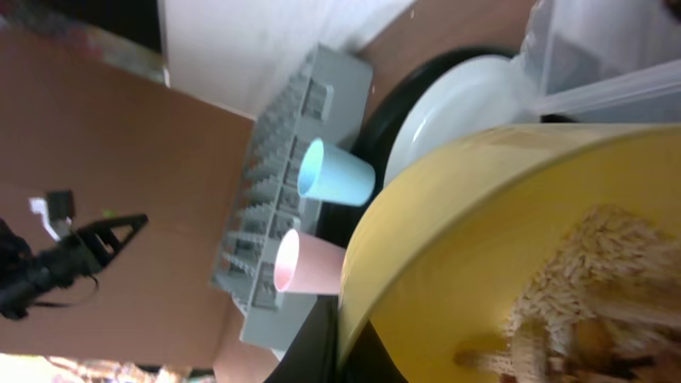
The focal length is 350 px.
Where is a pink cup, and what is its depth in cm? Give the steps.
Pixel: (309, 265)
Endpoints: (305, 293), (312, 237)
Size in pixels = sqrt((312 - 305)**2 + (293 - 237)**2) = 56 px
Actual size ~ 6.6 cm
Depth = focal length * actual size / size in pixels = 350 * 6.6 / 56 = 41.2 cm
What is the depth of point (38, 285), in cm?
47.9
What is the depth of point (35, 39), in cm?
93.3
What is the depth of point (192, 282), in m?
1.05
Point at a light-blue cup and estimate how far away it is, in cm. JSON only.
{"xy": [336, 177], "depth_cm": 41.6}
